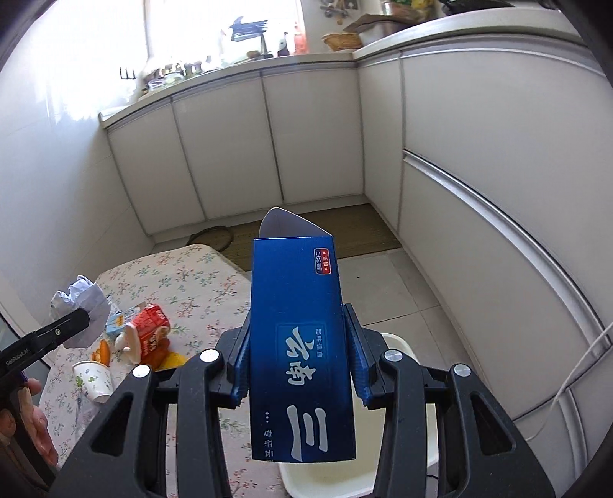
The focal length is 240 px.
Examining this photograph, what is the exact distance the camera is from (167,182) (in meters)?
0.968

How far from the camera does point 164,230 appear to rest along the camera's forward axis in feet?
3.702

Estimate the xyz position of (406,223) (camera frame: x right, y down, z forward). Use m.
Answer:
(0.352, -0.100, 0.738)

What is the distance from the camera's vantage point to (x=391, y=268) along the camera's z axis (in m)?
0.817

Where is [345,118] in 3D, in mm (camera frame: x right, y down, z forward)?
(191, -586, 896)

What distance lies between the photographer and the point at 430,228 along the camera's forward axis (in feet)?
1.908

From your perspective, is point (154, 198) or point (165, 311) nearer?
point (165, 311)

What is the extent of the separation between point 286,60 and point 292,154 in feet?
1.405

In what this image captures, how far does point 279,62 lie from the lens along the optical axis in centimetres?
71.1

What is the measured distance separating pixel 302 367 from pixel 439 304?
73.2 cm

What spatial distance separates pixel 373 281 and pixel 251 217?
0.691m

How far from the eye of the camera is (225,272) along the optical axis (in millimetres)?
513

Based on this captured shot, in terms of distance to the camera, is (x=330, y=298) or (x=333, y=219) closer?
(x=330, y=298)

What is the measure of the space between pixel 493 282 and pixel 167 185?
4.145ft

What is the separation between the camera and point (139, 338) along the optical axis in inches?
10.84

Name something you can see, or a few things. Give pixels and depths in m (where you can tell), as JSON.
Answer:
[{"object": "white bin", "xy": [398, 344]}, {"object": "upright blue carton", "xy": [299, 344], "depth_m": 0.085}]

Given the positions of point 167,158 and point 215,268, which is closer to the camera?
point 215,268

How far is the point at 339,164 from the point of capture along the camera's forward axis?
102.8cm
